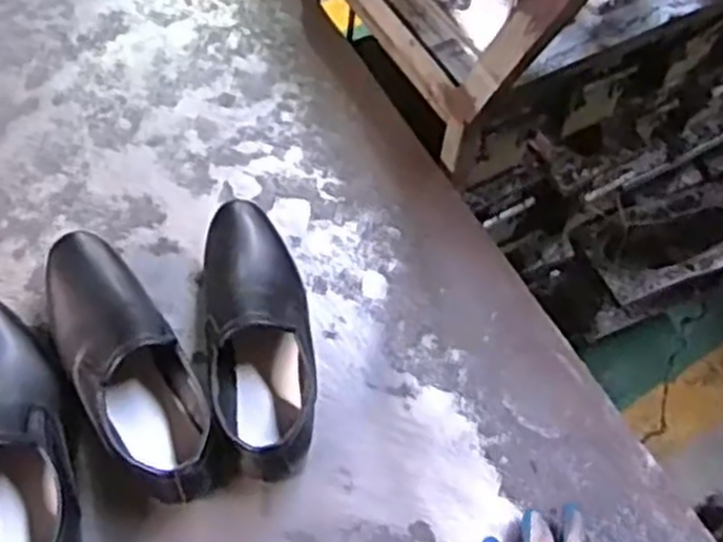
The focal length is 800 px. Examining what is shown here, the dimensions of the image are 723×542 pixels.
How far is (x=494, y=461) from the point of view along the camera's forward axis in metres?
0.766

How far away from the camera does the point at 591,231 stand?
4.714ft

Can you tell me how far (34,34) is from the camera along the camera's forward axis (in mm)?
1009

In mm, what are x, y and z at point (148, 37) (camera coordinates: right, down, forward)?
(-269, -295, 1020)

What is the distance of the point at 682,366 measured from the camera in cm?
164.8

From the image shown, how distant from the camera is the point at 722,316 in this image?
171.5 centimetres

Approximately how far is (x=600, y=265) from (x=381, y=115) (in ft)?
2.066

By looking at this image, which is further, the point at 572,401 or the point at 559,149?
the point at 559,149

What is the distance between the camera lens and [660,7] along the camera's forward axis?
0.954 m

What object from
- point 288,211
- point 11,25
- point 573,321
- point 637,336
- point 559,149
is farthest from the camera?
point 637,336

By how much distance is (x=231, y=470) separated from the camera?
0.740 meters

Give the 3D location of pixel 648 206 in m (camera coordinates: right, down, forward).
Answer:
(0.530, -0.119, 1.468)

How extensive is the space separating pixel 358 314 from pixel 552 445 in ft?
0.764

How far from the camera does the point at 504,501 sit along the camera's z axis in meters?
0.744

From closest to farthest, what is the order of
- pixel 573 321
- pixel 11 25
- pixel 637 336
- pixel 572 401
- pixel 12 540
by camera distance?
pixel 12 540, pixel 572 401, pixel 11 25, pixel 573 321, pixel 637 336

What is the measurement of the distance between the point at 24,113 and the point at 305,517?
570mm

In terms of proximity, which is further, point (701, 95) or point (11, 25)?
point (701, 95)

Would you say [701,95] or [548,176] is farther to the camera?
[701,95]

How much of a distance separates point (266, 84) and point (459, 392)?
45.3cm

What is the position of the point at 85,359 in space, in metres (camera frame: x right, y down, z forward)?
(-0.251, 0.081, 0.737)

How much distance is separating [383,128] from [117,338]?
407 millimetres

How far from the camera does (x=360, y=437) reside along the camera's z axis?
767mm

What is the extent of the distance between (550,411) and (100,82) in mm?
649
